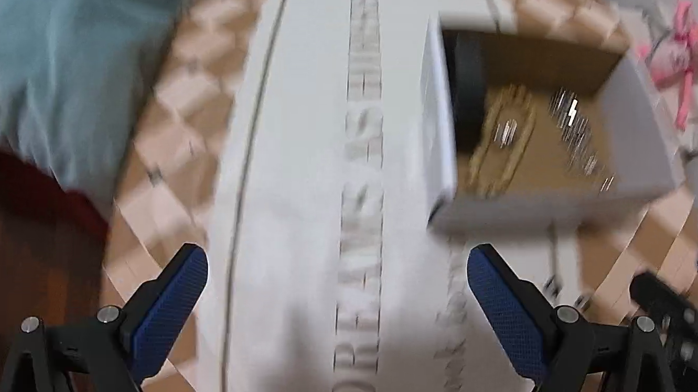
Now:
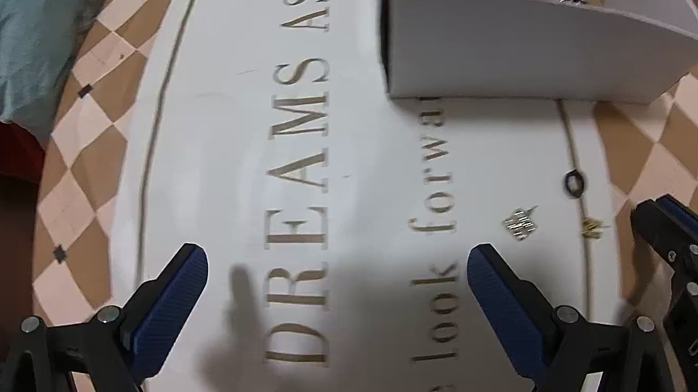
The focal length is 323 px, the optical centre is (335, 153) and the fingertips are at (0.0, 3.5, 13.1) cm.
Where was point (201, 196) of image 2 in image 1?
[282, 291]
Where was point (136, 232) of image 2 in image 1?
[223, 316]
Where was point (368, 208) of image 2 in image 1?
[409, 307]
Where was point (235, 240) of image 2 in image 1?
[310, 323]
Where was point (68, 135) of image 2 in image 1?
[139, 214]
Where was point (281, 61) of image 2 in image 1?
[345, 182]
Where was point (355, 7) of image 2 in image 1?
[404, 137]
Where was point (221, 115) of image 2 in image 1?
[296, 227]
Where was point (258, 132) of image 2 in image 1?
[328, 243]
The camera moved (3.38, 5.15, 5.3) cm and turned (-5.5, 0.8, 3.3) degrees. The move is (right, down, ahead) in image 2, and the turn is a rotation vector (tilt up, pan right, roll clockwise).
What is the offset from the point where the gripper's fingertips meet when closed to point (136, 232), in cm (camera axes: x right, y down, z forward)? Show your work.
Match in image 1: (223, 316)
Lens distortion: too large to triangulate
Depth by eye ~ 14.6 cm
Right of the camera ~ -10.7 cm
Down from the camera ~ 4.3 cm
Offset = (right, down, depth) - fingertips = (-10.7, 4.3, 14.6) - (0.0, 3.5, 13.1) = (-10.7, 0.8, 1.5) cm
Between the fingers? no
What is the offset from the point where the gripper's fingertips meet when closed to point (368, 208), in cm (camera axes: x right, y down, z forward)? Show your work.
Match in image 1: (409, 307)
Lens distortion: too large to triangulate
Depth by eye ~ 13.7 cm
Right of the camera = (x - centre x) * depth / focal length = (368 - 335) * 13.7 / 323 = 1.4 cm
Down from the camera = (y - centre y) * depth / focal length = (208 - 153) * 13.7 / 323 = 2.3 cm
Offset = (right, down, depth) - fingertips = (1.4, 2.3, 13.7) - (0.0, 3.5, 13.1) = (1.4, -1.2, 0.6) cm
Between the fingers? maybe
